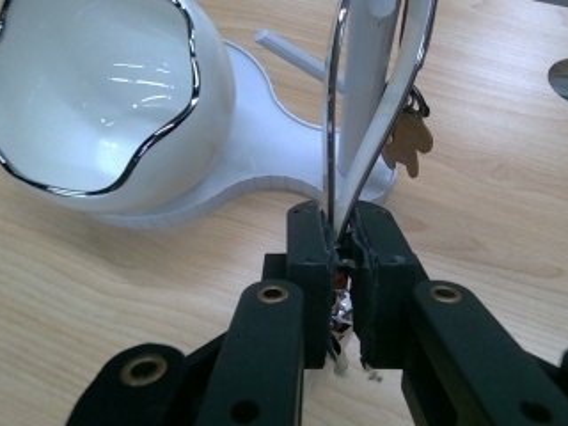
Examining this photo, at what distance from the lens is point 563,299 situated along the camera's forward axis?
0.214 meters

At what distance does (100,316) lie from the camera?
0.234 m

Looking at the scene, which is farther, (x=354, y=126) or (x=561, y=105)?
(x=561, y=105)

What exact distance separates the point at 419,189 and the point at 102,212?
192mm

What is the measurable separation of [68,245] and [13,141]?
7.3 centimetres

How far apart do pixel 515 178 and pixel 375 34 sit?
16.6 cm

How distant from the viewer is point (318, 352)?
8.1 cm

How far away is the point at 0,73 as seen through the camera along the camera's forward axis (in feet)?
0.717

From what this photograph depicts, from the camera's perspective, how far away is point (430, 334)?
6.4 cm

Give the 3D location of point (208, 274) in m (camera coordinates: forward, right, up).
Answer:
(0.240, -0.046, -0.038)

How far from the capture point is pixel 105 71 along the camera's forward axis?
0.249 meters

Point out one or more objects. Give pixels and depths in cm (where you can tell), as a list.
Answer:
- thin silver necklace (334,116)
- glossy bowl (89,98): 25.7 cm
- tan pendant (409,141): 20.7 cm

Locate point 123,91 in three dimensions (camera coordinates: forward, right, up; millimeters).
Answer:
(256, -104, 79)

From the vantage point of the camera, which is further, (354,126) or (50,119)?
(50,119)

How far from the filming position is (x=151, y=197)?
202 mm

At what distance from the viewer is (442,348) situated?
6.0cm

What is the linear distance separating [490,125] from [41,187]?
283 millimetres

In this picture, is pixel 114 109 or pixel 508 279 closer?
pixel 508 279
